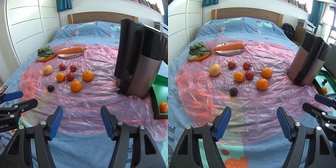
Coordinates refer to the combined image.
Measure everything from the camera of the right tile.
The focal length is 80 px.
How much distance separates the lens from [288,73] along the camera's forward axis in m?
0.36

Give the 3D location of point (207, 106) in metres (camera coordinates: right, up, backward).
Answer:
(-0.130, -0.065, -0.201)

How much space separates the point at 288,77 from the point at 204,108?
0.36 m

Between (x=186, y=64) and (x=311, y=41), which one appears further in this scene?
(x=186, y=64)

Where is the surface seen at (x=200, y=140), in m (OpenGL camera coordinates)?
(-0.133, -0.142, -0.131)

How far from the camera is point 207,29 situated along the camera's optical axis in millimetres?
817

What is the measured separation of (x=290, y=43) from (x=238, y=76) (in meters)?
0.94

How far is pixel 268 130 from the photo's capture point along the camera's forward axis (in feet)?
0.58

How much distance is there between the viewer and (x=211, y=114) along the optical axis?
0.19m

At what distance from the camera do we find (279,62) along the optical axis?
1.269ft

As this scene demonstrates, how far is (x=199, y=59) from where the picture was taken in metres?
0.36

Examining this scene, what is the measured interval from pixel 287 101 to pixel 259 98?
9.4cm

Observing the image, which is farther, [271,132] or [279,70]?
[279,70]

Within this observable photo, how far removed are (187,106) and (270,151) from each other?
27.2 centimetres

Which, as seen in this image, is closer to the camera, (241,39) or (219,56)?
(219,56)

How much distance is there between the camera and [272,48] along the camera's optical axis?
547mm

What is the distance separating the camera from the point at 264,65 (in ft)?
1.17
